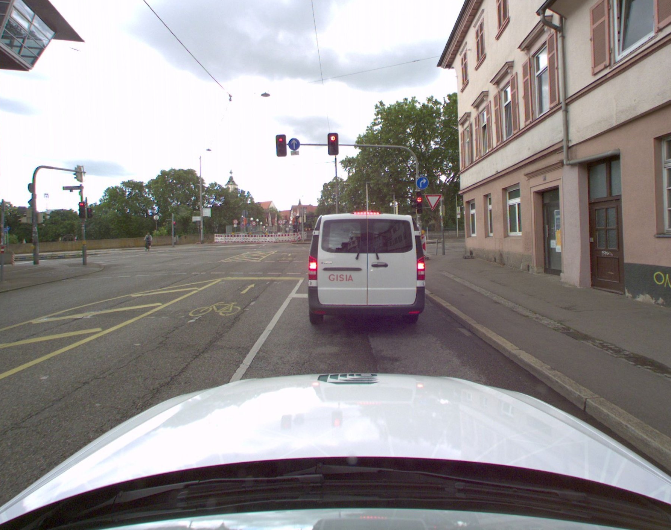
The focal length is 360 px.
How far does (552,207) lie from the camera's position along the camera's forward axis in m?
11.1

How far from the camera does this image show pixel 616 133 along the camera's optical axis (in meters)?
7.41

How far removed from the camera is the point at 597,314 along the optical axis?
6340 millimetres

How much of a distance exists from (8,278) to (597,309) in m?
18.7

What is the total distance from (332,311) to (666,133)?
681 centimetres

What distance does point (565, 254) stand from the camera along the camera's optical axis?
31.2ft

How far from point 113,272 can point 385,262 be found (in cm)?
1442

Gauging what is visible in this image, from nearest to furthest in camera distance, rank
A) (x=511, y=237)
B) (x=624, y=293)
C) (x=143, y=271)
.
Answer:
(x=624, y=293) → (x=511, y=237) → (x=143, y=271)

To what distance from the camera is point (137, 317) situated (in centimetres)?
694

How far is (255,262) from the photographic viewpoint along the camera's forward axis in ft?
57.9

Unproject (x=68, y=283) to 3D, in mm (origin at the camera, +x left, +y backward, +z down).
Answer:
(9063, -12687, 591)

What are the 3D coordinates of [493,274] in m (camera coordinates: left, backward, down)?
(-5.15, -11.82, 0.26)

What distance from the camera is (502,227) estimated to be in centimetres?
1390

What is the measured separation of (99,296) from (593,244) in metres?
12.4

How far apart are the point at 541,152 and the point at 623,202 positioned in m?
3.40

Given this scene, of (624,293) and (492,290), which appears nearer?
(624,293)

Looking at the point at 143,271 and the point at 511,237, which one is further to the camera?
the point at 143,271

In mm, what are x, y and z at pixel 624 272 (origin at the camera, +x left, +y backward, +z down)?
(-6124, -7635, 149)

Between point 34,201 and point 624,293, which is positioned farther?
point 34,201

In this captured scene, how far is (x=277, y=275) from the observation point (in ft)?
42.0

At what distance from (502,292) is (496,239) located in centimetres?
674

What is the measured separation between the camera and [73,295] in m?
9.83

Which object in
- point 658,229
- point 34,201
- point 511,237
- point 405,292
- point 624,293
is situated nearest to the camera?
point 405,292
